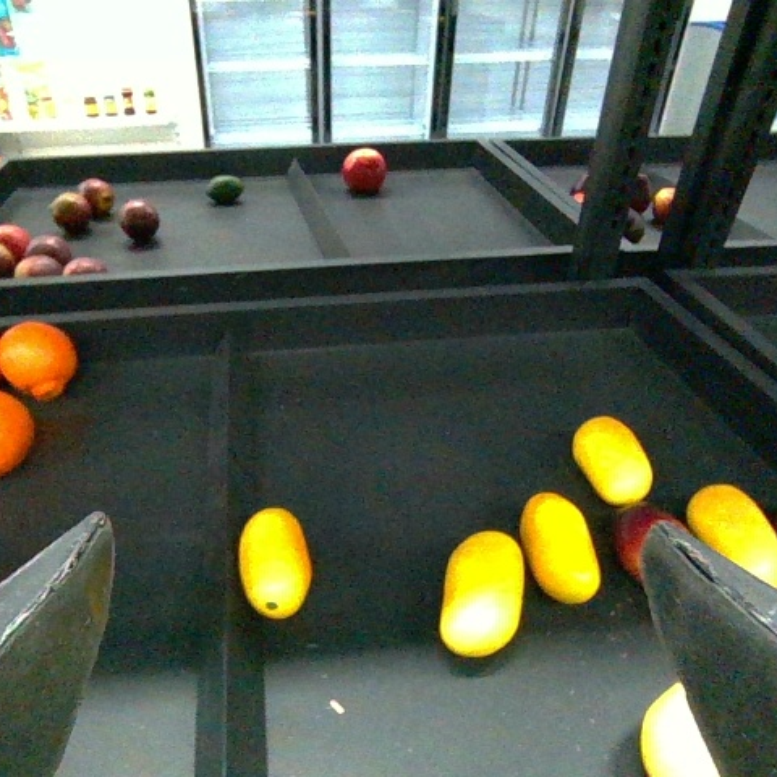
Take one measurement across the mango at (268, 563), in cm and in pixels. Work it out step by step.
Real size ≈ 6.4 cm
Opposite edges: (238, 563), (311, 563)
Size in the image = 311 − 238 = 73 px
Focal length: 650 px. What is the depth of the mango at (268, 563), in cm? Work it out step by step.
Depth = focal length × real size ÷ size in the image = 650 × 6.4 ÷ 73 = 57.0 cm
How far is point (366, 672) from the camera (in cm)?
51.7
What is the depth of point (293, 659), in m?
0.526
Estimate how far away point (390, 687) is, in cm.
50.6
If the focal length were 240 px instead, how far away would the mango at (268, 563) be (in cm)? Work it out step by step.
Depth = focal length × real size ÷ size in the image = 240 × 6.4 ÷ 73 = 21.0 cm
